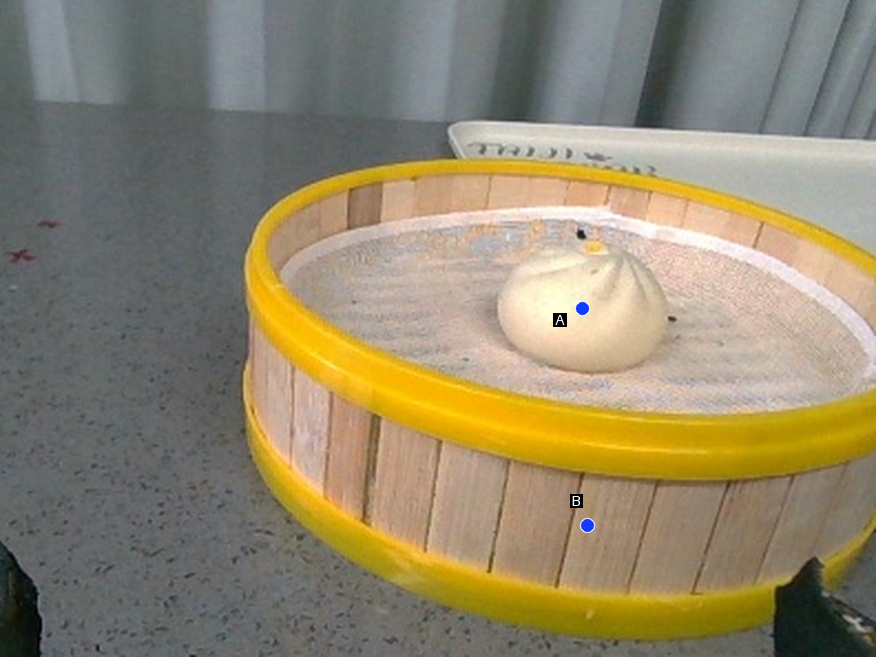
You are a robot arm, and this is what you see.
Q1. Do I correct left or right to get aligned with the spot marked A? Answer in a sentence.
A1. The side of the gripper that the spot marked A is on is the right.

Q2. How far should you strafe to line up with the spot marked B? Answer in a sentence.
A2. The left-right offset of the spot marked B with respect to the end effector is 5.7 centimetres right.

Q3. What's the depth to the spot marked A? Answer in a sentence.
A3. By my estimate, the spot marked A is 28.9 centimetres from the camera.

